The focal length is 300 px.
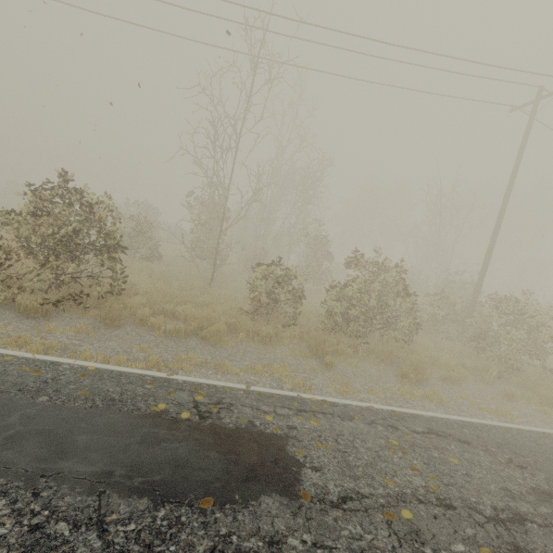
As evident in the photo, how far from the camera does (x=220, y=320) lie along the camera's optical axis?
8.86 meters

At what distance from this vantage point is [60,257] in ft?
24.0

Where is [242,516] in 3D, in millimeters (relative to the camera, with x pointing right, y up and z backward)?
(-338, -2349, -2866)

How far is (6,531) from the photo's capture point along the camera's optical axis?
225 centimetres

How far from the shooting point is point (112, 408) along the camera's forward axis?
3.96m

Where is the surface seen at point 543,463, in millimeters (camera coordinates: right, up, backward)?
(4654, -3279, -5280)

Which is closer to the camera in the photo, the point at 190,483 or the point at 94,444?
the point at 190,483

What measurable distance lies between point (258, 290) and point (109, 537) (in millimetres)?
7652

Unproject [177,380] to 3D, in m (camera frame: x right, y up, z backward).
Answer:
(-1.76, -1.84, -5.17)

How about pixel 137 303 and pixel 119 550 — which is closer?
pixel 119 550

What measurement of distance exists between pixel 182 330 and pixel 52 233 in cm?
383

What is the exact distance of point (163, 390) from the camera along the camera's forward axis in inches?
186

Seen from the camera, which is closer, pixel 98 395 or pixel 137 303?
pixel 98 395

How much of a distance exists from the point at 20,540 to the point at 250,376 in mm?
4286

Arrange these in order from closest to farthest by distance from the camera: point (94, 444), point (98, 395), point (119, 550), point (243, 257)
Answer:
point (119, 550) < point (94, 444) < point (98, 395) < point (243, 257)

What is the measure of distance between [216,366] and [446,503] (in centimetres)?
436

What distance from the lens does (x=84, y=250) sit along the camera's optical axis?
8173 millimetres

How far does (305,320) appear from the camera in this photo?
10.9 meters

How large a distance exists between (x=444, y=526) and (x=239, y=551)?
2386mm

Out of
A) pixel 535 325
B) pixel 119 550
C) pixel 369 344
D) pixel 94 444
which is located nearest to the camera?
pixel 119 550

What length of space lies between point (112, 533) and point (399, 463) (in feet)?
12.1

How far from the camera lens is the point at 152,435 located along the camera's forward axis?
3.64m

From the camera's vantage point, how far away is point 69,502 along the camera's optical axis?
258 cm
